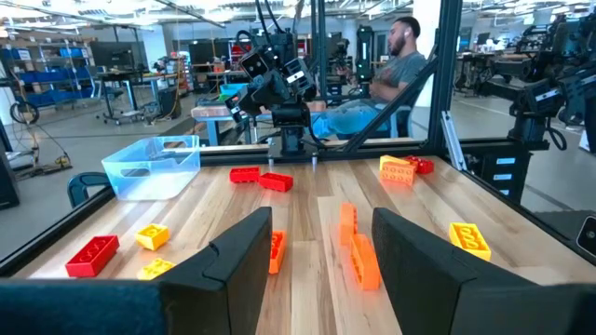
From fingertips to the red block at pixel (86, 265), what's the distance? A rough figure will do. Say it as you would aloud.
Three hundred ninety-two millimetres.

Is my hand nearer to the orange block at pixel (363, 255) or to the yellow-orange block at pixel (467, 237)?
The orange block.

